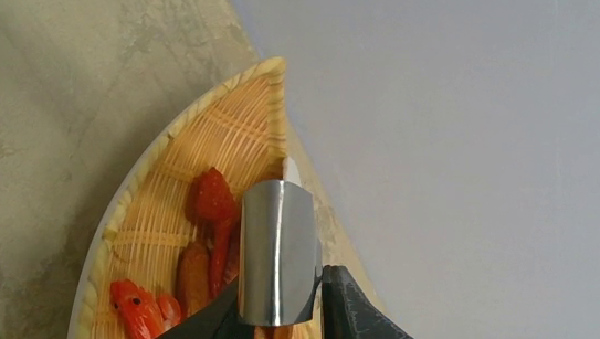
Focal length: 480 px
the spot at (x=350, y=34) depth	39.2 centimeters.
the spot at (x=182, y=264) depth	28.7 centimeters.
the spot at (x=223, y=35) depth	37.3 centimeters.
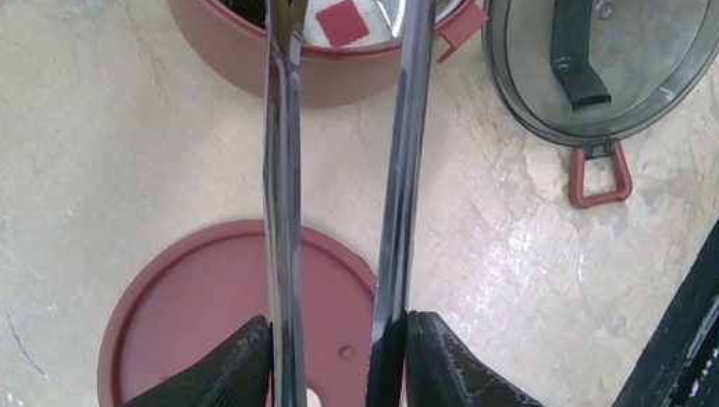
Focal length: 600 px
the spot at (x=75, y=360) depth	28.2 centimeters.
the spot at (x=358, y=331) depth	30.9 centimeters.
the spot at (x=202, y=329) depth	29.4 centimeters.
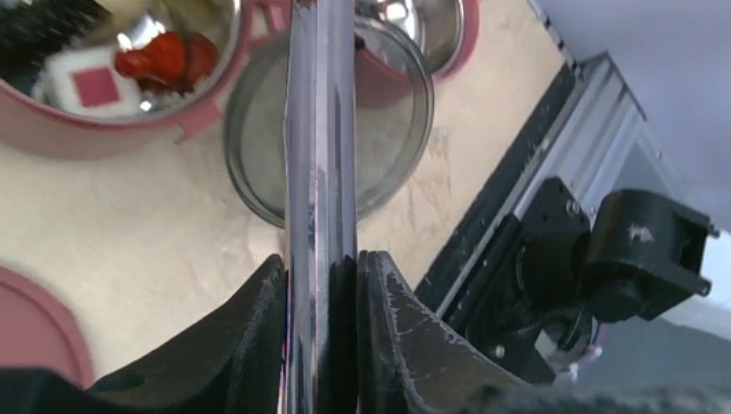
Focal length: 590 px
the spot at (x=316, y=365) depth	12.7 centimeters.
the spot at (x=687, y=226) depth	42.7 centimeters.
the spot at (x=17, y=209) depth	31.0 centimeters.
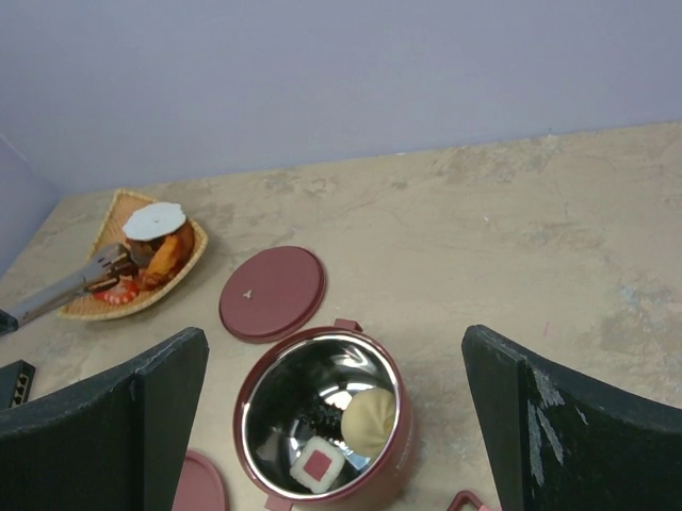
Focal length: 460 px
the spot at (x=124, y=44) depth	62.9 centimeters.
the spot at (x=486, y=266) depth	52.7 centimeters.
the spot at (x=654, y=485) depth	6.0 centimeters.
